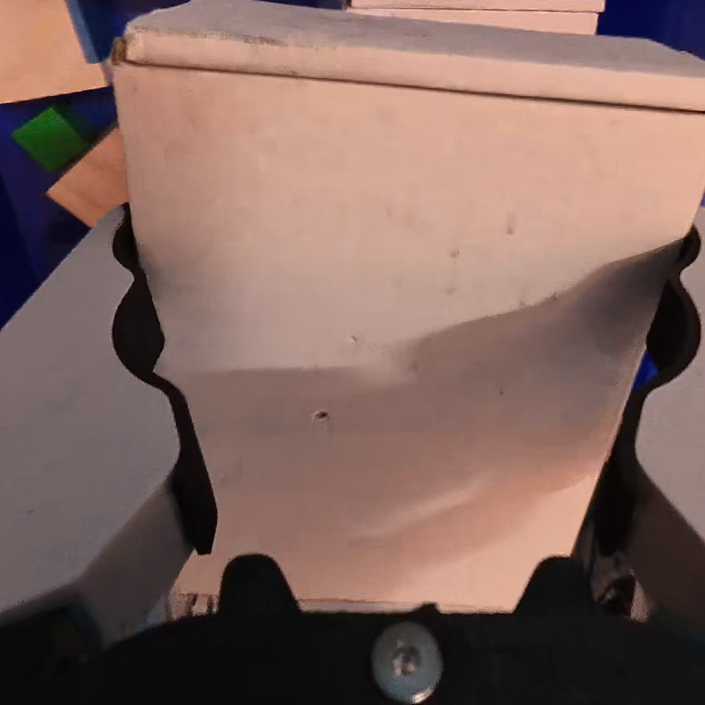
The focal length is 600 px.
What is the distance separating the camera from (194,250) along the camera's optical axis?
11.4 cm

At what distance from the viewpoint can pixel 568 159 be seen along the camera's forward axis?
0.098m

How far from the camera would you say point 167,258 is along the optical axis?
0.381ft

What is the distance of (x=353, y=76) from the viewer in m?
0.092

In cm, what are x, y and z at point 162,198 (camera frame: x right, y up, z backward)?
(-3.4, 2.9, -10.8)

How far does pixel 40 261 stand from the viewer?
293 millimetres

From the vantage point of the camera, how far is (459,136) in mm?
97

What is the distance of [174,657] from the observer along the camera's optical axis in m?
0.057

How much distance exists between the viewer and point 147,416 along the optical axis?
0.081 metres

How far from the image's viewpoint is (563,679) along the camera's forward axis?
5.3 centimetres
